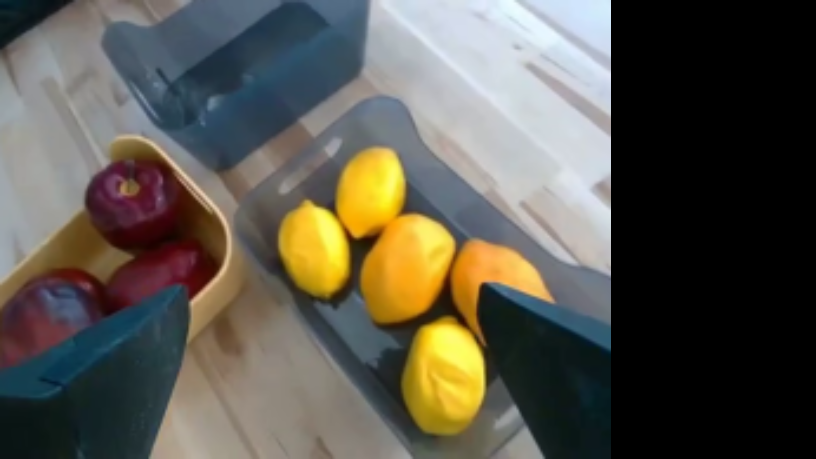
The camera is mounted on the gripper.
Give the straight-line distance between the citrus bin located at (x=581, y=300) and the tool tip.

Around 0.187 meters to the citrus bin located at (x=581, y=300).

